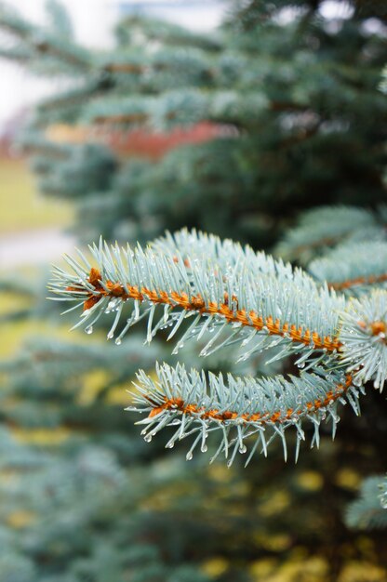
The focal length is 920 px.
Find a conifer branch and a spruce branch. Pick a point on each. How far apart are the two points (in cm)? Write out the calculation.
Conifer branch: pixel (237, 408), depth ~ 41.8 cm
Spruce branch: pixel (207, 293), depth ~ 42.4 cm
Gap across the image ~ 5.4 cm
Depth gap = 42.4 - 41.8 = 0.6 cm
Straight-line distance = sqrt(gap across the image**2 + depth gap**2) = sqrt(5.4**2 + 0.6**2) = 5.4 cm
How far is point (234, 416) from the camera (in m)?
0.42
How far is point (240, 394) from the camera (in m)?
0.42
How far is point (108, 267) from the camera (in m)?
0.42
